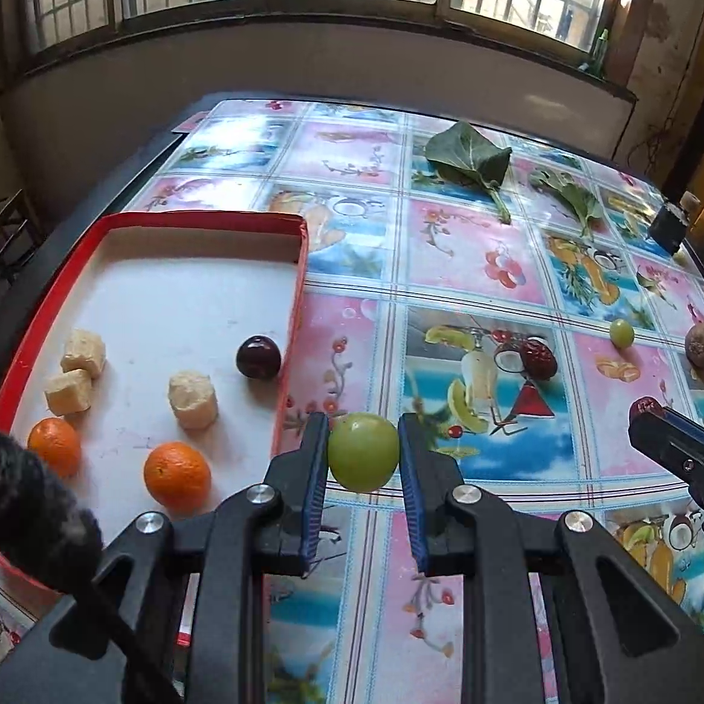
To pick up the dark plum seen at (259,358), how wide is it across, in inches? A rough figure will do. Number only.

1

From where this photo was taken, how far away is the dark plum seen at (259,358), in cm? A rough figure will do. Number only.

21

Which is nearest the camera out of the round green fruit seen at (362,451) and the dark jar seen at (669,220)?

round green fruit

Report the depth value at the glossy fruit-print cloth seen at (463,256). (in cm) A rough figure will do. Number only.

32

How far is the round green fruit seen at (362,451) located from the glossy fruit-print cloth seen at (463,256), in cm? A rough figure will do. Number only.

25

